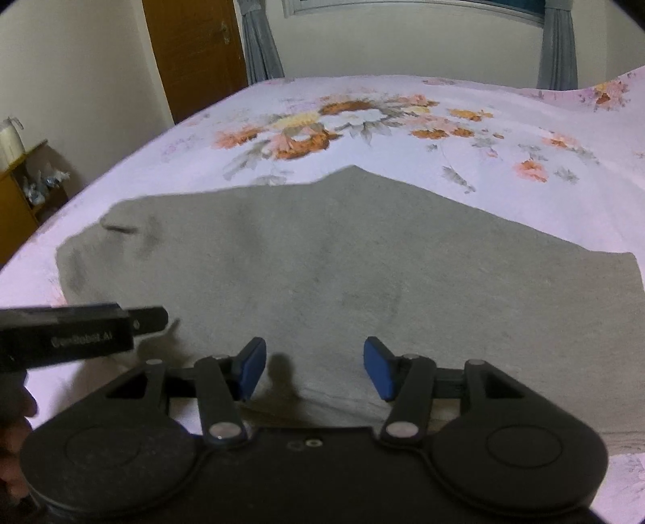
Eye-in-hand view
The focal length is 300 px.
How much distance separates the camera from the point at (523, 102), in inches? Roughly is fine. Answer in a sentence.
From the lens, the point at (523, 102) is about 23 in away.
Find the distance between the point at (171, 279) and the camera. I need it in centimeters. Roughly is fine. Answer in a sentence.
The point at (171, 279) sits 24 cm from the camera.
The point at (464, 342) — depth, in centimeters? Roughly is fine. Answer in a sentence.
The range from the camera to the point at (464, 342) is 17 cm.
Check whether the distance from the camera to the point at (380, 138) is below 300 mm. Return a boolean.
False
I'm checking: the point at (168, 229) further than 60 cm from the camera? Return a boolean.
False
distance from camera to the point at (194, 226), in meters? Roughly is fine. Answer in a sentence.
The distance from the camera to the point at (194, 226) is 0.28 m.
